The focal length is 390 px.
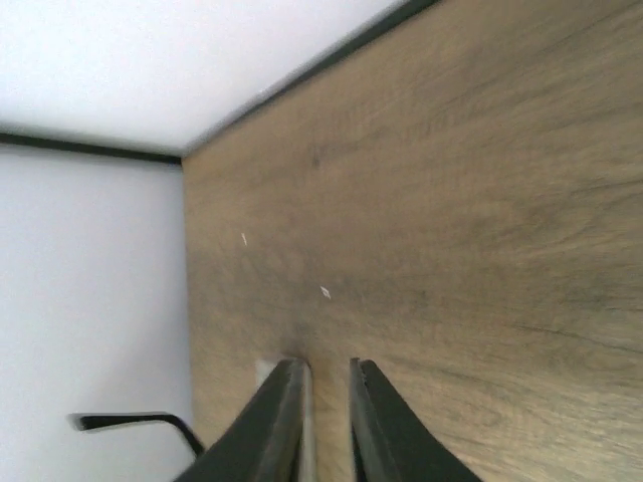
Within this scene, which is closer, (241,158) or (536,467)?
(536,467)

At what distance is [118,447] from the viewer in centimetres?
68.0

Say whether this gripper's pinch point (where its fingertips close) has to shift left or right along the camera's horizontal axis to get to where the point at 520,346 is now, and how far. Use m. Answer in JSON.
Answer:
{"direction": "right", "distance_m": 0.139}

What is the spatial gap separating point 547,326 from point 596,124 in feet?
0.434

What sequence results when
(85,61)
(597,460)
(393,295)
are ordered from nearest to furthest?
(597,460) < (393,295) < (85,61)

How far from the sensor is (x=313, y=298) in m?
0.442

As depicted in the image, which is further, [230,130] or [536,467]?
[230,130]

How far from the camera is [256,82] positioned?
0.512m

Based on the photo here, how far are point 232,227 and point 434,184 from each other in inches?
13.60

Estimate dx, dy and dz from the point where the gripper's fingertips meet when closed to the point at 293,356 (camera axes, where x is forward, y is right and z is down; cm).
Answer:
(37.5, -3.2, 10.5)

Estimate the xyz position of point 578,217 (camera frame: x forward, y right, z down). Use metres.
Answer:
(0.246, 0.164, -0.015)

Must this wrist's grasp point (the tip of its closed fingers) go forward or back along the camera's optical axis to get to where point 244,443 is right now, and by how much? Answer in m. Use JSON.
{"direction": "back", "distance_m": 0.037}

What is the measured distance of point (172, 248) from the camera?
2.550ft

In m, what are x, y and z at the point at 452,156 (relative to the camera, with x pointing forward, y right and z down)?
(0.313, 0.106, -0.068)

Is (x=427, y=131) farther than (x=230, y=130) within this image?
No

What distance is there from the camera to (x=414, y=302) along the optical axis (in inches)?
13.37

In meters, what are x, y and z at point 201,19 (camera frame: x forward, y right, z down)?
(0.377, -0.115, -0.215)

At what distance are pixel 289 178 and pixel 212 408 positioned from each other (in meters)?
0.408

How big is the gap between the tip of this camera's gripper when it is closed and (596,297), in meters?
0.221

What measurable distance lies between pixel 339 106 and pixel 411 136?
0.104 m

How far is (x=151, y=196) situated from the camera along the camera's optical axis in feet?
2.497

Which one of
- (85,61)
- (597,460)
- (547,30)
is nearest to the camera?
(597,460)

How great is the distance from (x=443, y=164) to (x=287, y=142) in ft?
0.731

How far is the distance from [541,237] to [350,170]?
0.637 feet

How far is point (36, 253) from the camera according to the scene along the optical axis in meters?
0.631

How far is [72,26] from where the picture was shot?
14.76 inches

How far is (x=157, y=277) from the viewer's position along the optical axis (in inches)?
29.64
